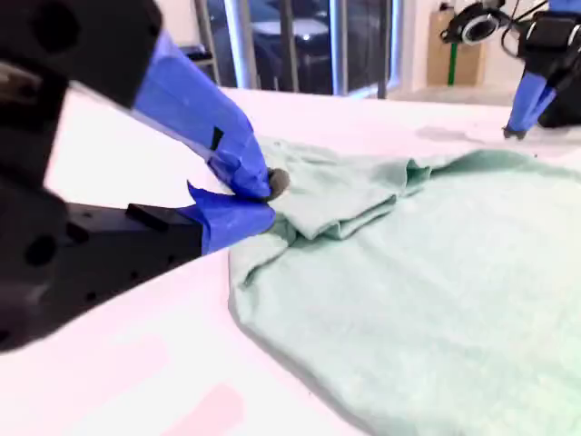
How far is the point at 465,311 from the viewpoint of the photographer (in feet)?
0.57

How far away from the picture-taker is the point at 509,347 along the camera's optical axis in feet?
0.51

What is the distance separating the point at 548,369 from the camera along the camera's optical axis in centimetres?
14.4

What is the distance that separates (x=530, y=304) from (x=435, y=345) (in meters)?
0.05

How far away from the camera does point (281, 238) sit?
0.23m

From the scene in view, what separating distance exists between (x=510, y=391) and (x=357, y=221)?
0.428 feet

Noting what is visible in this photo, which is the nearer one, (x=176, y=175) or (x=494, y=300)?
(x=494, y=300)

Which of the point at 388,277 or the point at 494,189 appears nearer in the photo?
the point at 388,277

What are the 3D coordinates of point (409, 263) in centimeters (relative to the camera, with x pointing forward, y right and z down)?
(20.6, 5.2, 3.1)

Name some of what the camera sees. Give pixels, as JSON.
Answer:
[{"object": "folded sleeve", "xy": [354, 204]}]

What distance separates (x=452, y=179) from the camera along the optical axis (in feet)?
1.00

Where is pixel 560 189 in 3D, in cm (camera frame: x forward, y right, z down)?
(28.1, 17.6, -1.6)

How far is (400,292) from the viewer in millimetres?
184

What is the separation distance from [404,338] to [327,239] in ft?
0.29

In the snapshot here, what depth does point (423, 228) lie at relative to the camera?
240 mm

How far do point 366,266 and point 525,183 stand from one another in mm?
165

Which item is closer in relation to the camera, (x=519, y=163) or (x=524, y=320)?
(x=524, y=320)

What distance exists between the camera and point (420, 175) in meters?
0.31
